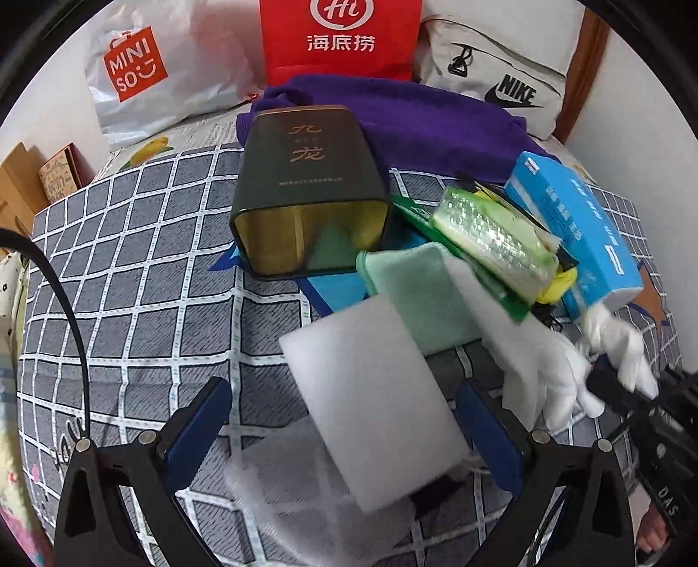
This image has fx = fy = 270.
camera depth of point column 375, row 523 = 10.1 cm
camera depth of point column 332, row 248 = 14.7 cm
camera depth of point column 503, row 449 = 6.5 cm
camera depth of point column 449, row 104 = 30.5 cm
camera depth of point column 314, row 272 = 16.6 cm
